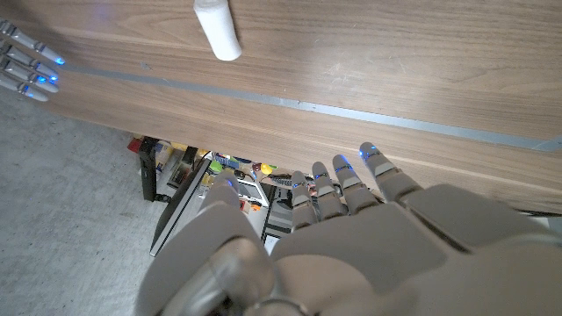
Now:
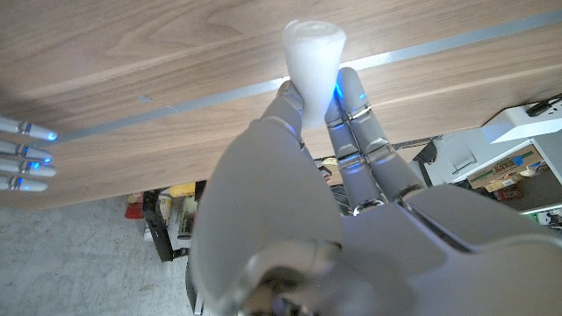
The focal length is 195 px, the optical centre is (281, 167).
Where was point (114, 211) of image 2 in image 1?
[120, 138]
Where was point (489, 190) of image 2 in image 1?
hidden
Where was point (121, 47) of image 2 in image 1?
[128, 23]
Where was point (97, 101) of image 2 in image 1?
[108, 53]
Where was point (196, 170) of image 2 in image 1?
[186, 136]
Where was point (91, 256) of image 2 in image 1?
[88, 169]
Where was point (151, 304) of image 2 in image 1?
[127, 229]
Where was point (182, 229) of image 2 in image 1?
[172, 178]
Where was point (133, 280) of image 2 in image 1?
[117, 203]
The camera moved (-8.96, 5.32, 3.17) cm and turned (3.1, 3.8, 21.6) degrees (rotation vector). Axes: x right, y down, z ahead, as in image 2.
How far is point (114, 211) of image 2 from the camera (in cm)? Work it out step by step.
Match in image 1: (120, 138)
Lens distortion: small
Without the rotation = (120, 138) rotated by (-3.1, -3.8, -21.6) degrees = (100, 215)
Shift in x = 100 - 114 = -14 px
Pixels from centre = 100 - 281 = -181 px
Depth = (focal length * move right - pixels from centre * move ahead) / shift = (195 * (-8.96) - (-181) * 3.17) / (-14) = (-1747.2 - (-573.77)) / (-14) = -1173.43 / (-14) = 83.8 cm
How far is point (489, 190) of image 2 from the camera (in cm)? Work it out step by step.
Match in image 1: hidden, so can't triangulate
Depth by eye ~ 153.5 cm
